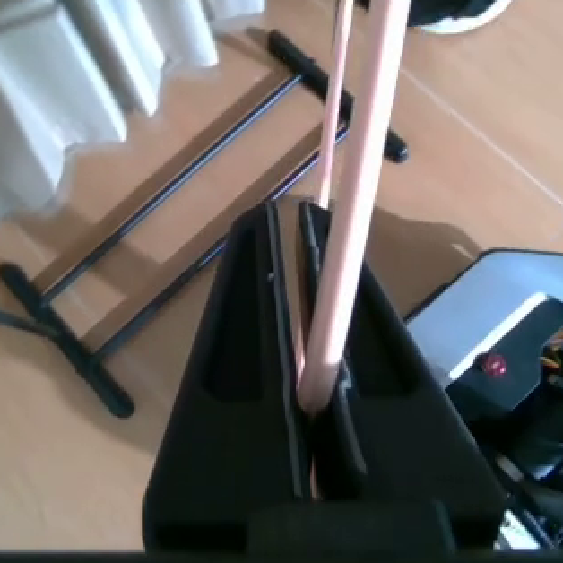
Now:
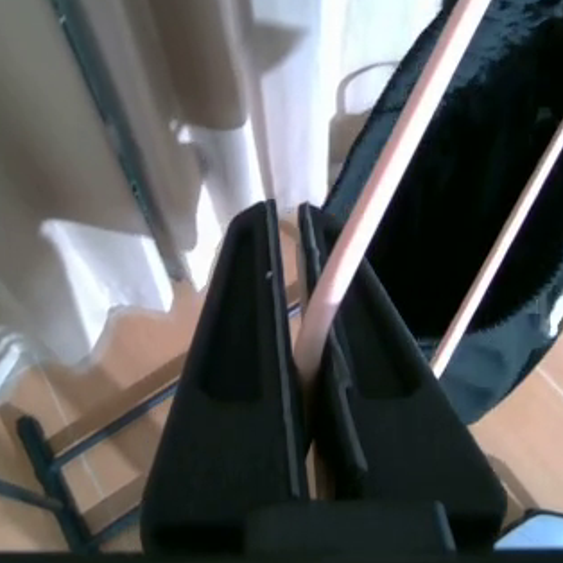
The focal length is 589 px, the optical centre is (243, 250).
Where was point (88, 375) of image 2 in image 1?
[58, 216]
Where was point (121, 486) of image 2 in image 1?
[109, 310]
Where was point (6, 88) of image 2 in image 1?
out of view
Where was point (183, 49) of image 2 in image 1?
out of view
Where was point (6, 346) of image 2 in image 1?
out of view
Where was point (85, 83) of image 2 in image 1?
out of view
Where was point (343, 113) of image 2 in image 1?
out of view
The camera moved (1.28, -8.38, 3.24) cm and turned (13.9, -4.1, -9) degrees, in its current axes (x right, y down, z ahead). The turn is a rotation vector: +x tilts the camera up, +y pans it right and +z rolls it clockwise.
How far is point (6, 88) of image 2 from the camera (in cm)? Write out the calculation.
Match in image 1: out of view, so can't triangulate
Estimated depth ≈ 72.9 cm
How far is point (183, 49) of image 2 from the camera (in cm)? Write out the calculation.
Match in image 1: out of view, so can't triangulate
Estimated depth ≈ 84.1 cm
